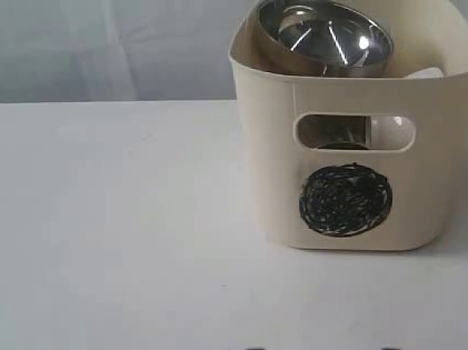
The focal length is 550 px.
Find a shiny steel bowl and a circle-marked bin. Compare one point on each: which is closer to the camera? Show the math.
Shiny steel bowl: at (309, 38), depth ≈ 48.2 cm
Circle-marked bin: at (376, 199), depth ≈ 39.0 cm
Comparison: 39.0 < 48.2
Closer: circle-marked bin
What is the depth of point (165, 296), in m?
0.387
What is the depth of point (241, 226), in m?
0.462
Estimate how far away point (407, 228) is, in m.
0.411
